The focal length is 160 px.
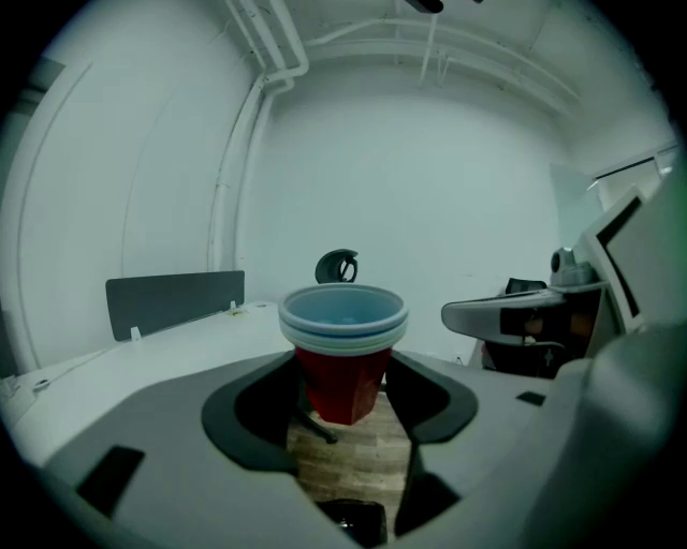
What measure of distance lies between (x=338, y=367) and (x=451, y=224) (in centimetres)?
136.7

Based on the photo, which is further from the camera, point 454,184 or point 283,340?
point 454,184

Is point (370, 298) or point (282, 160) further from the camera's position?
point (282, 160)

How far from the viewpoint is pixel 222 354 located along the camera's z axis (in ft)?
1.523

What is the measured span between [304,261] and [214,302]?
0.666 meters

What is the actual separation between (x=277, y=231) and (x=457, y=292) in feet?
4.880

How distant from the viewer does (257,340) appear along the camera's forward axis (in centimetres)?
61.0

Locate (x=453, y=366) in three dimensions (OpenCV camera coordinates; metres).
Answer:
(0.062, 0.052, 0.073)

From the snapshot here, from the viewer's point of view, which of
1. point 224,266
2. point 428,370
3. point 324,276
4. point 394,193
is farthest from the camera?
point 394,193

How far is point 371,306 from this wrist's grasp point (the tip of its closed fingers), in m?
0.033

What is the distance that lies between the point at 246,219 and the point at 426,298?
4.801 ft

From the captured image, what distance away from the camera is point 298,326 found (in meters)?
0.080

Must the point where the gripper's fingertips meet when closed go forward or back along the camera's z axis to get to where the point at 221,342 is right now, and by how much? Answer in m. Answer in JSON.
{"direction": "forward", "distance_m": 0.428}

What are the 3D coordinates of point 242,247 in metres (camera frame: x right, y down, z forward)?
(-0.720, -0.191, 1.041)

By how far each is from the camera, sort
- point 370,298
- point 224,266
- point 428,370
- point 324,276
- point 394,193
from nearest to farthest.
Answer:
point 428,370 → point 370,298 → point 324,276 → point 224,266 → point 394,193

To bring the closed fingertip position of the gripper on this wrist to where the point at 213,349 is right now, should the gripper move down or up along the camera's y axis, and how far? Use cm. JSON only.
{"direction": "down", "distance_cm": 22.9}

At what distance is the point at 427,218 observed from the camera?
1096mm

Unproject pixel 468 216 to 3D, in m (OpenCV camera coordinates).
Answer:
(0.988, -0.458, 1.053)

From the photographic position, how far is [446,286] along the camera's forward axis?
112.0 centimetres

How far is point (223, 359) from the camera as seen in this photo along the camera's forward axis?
43.7 cm

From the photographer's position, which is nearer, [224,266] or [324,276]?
[324,276]

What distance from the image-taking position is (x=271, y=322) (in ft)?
2.702

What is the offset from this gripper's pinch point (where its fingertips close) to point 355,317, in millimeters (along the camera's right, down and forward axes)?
(2, -20, 11)

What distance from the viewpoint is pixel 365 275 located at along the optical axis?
3.853ft

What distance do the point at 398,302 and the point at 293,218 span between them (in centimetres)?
123.3

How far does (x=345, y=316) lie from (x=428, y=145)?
1597 mm

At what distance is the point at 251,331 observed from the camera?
67.8 cm
